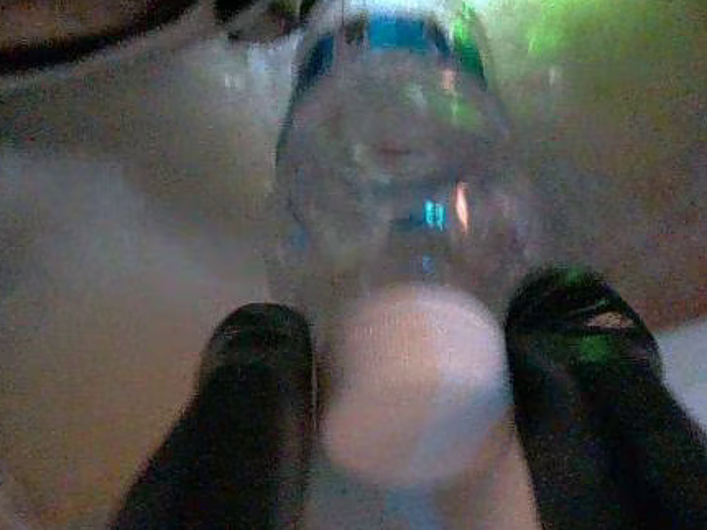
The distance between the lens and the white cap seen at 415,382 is 3.4 inches.
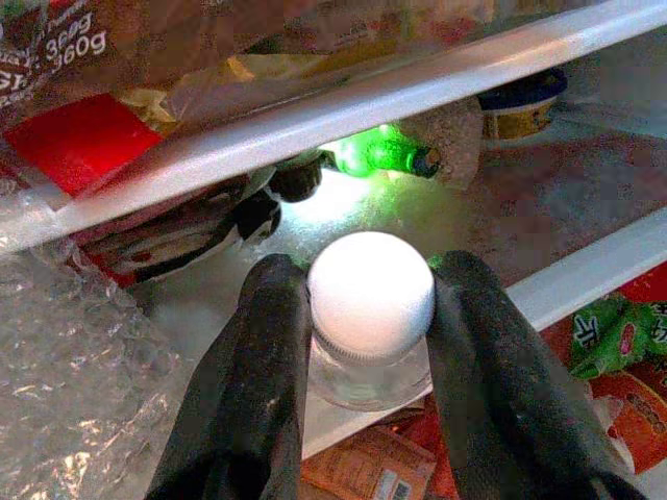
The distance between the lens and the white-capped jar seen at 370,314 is 3.6 inches.
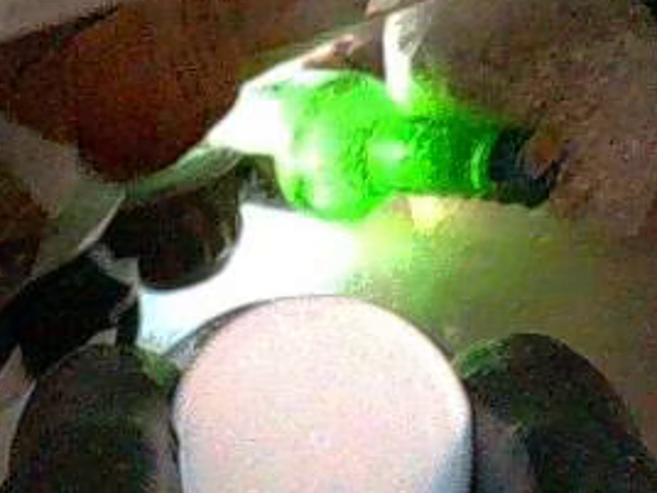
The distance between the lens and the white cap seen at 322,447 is 3.5 inches.
